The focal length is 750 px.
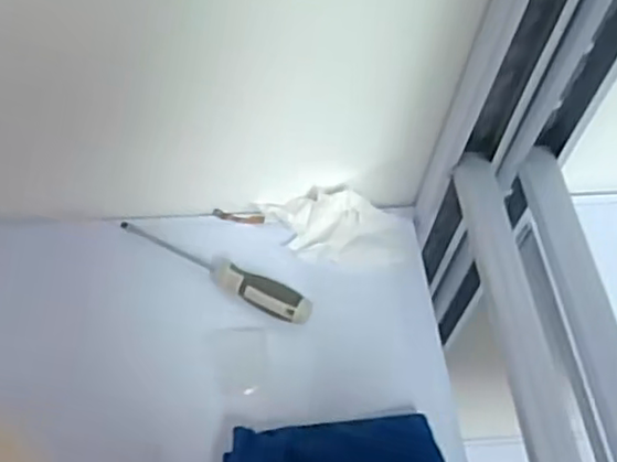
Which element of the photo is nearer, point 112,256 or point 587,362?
point 587,362

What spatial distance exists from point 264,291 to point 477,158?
20.9 cm

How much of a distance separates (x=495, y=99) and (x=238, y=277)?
0.251 meters

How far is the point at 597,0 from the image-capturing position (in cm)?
49.3

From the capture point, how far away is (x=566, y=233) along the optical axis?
1.931 ft

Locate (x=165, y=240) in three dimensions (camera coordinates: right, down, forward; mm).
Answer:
(-130, 9, 672)

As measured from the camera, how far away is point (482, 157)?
63.5cm

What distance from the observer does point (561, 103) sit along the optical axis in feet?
2.042

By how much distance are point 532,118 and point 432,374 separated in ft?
0.723

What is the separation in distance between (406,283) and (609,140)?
0.829 ft

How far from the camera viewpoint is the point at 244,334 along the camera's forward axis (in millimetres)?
624

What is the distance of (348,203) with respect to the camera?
671 millimetres

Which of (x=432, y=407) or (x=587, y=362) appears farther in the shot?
(x=432, y=407)

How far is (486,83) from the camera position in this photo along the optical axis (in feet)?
1.819

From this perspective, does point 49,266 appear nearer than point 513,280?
No

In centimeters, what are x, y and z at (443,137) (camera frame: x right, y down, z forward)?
(11.1, -7.8, 63.2)

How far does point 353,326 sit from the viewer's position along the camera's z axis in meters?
0.636

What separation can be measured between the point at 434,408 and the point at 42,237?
372 mm

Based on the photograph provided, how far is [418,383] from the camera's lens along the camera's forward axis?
0.620 metres

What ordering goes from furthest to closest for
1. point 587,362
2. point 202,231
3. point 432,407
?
1. point 202,231
2. point 432,407
3. point 587,362

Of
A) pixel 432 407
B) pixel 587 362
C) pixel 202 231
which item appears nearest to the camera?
pixel 587 362

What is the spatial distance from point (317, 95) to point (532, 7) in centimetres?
19.8

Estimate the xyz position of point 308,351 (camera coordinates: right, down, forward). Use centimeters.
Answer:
(0.0, 10.0, 62.2)
